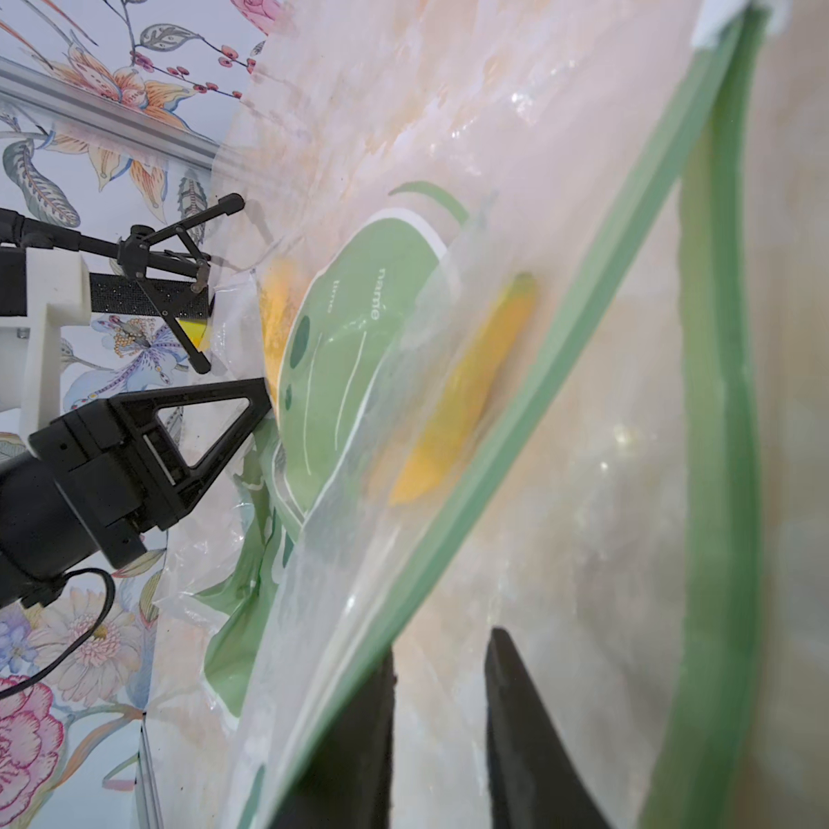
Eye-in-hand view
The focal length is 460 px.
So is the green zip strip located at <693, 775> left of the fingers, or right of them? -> right
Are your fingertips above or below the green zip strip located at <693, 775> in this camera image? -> above
